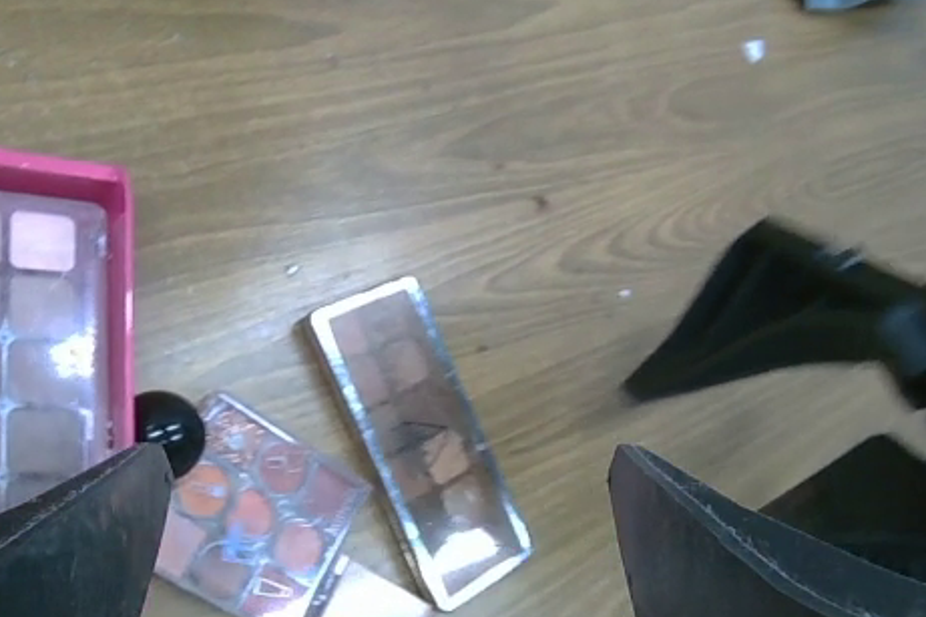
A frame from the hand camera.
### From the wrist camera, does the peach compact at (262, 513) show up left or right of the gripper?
left

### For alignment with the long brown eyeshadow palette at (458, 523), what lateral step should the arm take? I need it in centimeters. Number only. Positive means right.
2.2

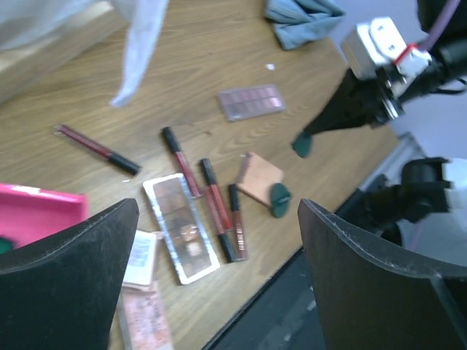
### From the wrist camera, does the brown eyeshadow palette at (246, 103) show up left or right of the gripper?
right

